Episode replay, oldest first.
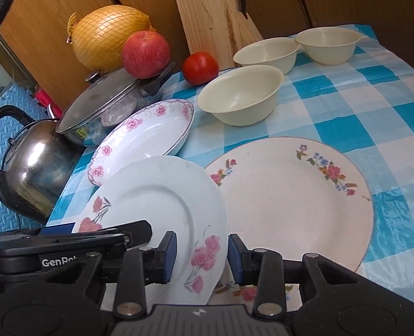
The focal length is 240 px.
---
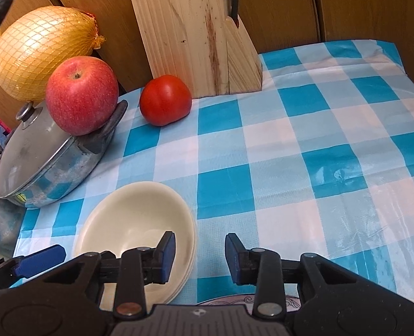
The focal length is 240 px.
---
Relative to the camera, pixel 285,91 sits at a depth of 30.4 cm.
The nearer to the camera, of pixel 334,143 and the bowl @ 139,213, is the bowl @ 139,213.
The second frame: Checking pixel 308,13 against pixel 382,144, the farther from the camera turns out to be pixel 308,13.
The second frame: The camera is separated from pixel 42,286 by 5.4 cm.
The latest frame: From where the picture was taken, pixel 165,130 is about 33.0 cm away.
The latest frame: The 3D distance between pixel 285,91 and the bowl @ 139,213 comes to 24.5 cm.
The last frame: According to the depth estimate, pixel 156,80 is 30.0 cm from the camera.
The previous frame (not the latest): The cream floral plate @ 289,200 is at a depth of 19.9 cm.
